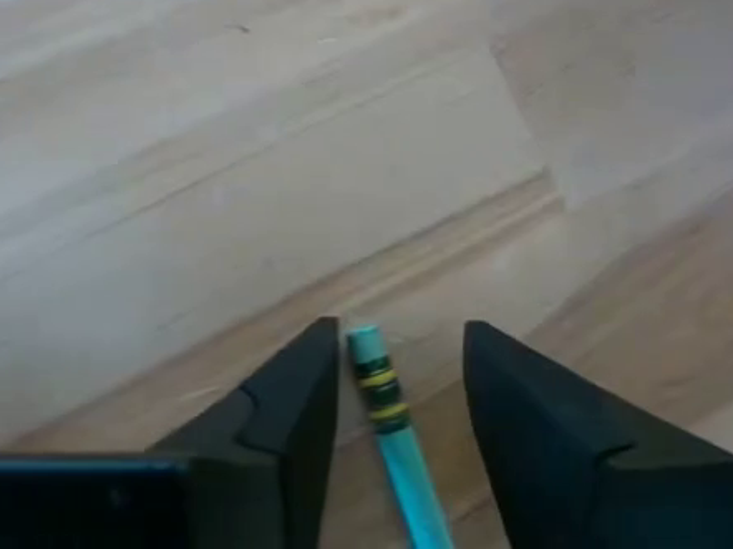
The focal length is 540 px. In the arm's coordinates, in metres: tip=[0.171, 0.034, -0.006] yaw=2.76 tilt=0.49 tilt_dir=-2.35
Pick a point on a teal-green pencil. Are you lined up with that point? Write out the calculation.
Teal-green pencil: pixel (387, 422)
Spot straight below the gripper: (407, 348)
Gap right in the image ≈ -0.004 m
Gap up in the image ≈ -0.014 m
Image right, in the arm's axes = (cos(yaw), sin(yaw)) = (cos(2.76), sin(2.76)) = (-0.928, 0.372)
Image up, in the arm's axes = (-sin(yaw), cos(yaw)) = (-0.372, -0.928)
Move = gap right * image right + gap up * image up = -0.004 * (-0.928, 0.372) + (-0.014) * (-0.372, -0.928) = (0.009, 0.012) m
Target = tip + move = (0.171, 0.034) + (0.009, 0.012) = (0.180, 0.046) m
Distance to move = sqrt(0.009^2 + 0.012^2) = 0.015 m
Lined up (within 0.02 m)? 0.015 < 0.02, so yes
